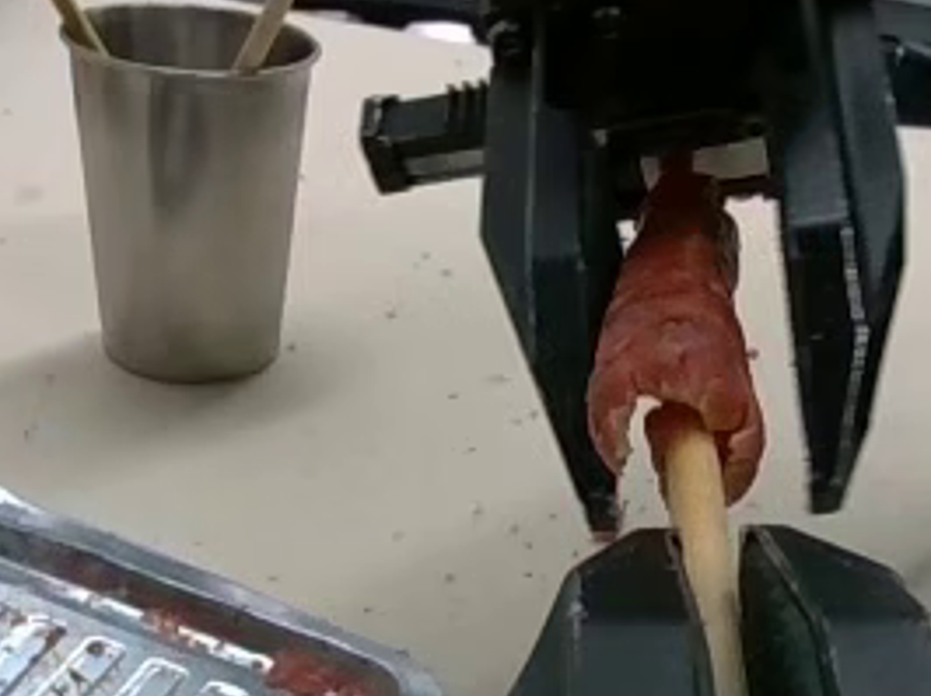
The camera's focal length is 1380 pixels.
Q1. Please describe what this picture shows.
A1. Black gripper jaws hold a wooden stick threaded into a reddish, meat-like piece above a pale surface, with a cup holding sticks and a metal tray nearby.

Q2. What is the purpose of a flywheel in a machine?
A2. A flywheel stores rotational energy and helps keep the machine's speed steady.

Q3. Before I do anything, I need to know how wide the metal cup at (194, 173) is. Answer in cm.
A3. I'd estimate 5.3 cm.

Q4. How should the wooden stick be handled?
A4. Grip it firmly but gently, keeping it straight.

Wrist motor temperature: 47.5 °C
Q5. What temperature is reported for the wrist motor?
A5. 47.5 °C

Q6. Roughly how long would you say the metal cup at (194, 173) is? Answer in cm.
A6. Somewhere around 9.8 cm.

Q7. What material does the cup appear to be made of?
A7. The cup appears to be made of metal.

